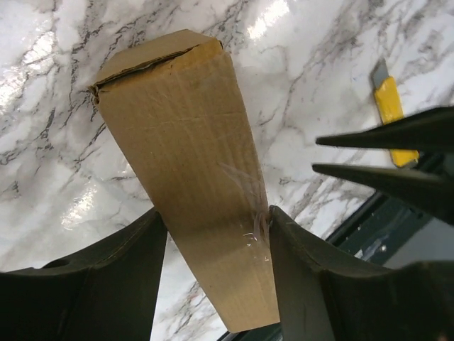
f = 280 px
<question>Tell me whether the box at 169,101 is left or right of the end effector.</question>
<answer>Left.</answer>
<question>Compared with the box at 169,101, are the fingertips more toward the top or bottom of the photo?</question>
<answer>Bottom.</answer>
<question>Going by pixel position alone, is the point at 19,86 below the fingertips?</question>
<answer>No.</answer>
